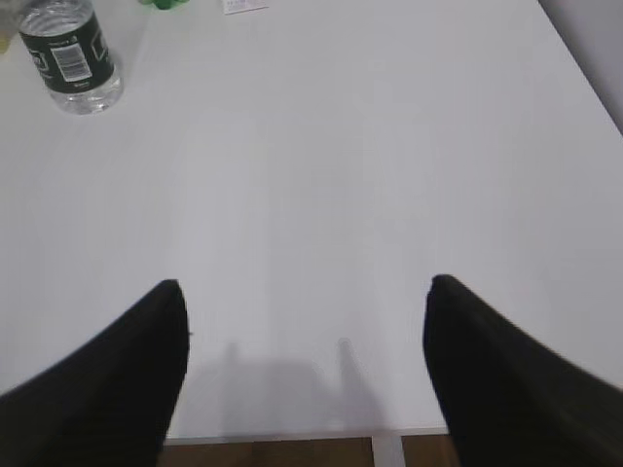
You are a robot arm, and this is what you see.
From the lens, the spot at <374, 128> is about 377 millimetres away.
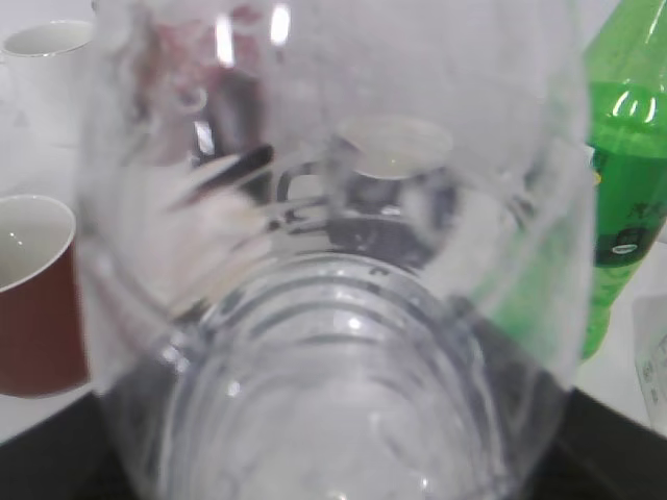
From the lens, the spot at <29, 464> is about 62 millimetres away.
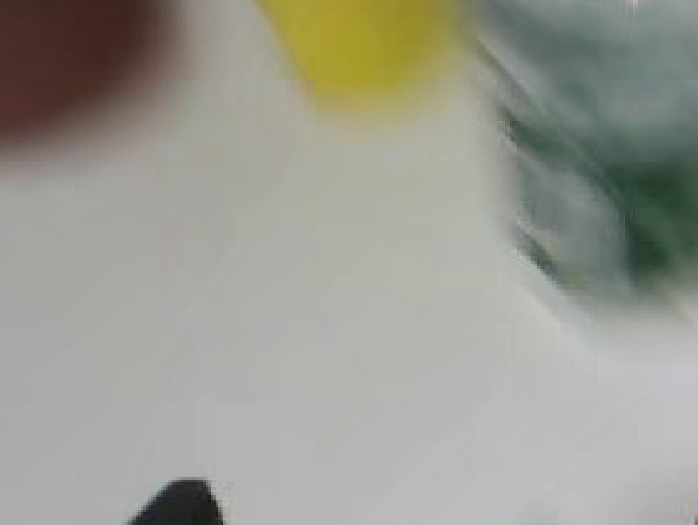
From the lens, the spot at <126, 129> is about 338 millimetres away.
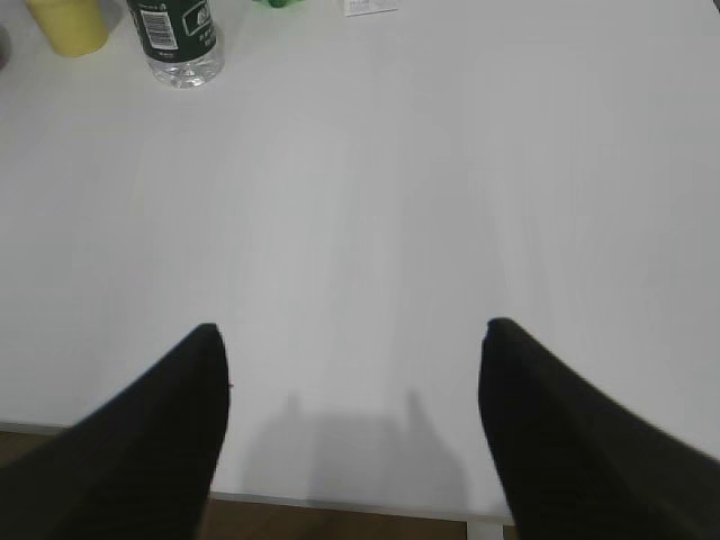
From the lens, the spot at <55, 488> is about 65 millimetres away.
